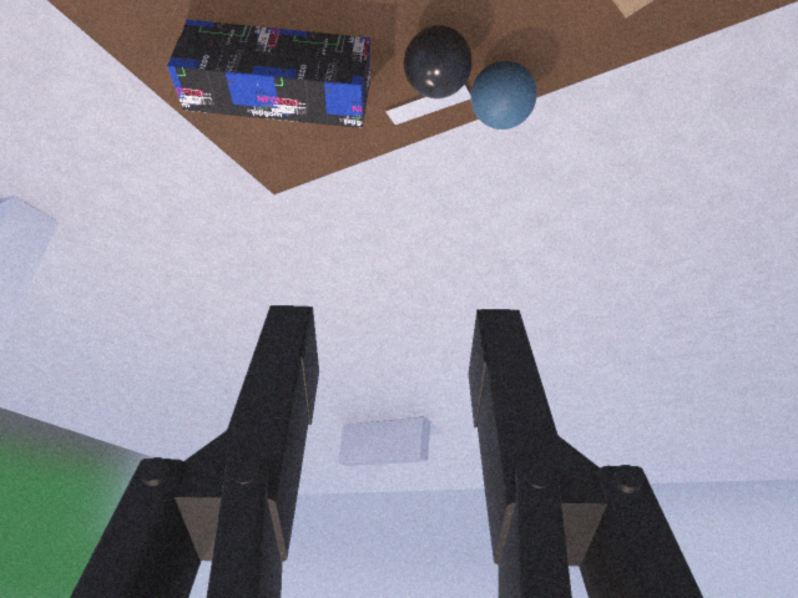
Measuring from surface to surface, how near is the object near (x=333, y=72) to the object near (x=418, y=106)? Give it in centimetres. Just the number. 3
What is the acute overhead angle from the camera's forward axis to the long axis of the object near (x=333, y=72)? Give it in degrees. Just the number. 89
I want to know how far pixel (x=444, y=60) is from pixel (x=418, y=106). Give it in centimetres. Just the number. 10
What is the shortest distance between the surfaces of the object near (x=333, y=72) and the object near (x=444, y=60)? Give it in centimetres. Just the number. 3
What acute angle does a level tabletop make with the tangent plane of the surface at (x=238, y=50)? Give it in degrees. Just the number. 90
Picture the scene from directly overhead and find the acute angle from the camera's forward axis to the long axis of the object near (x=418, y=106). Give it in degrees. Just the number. 58
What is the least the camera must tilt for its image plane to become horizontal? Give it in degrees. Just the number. 61
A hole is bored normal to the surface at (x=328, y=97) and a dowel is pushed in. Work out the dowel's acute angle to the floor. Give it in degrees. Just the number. 90
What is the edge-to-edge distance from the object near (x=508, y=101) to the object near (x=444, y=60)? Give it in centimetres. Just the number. 1
